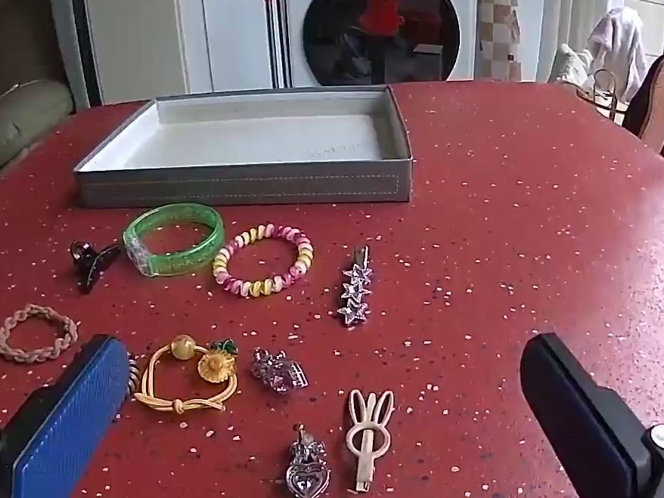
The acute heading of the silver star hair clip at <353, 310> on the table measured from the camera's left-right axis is 81°.
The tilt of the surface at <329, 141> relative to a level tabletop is 2°.
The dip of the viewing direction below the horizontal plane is 36°.
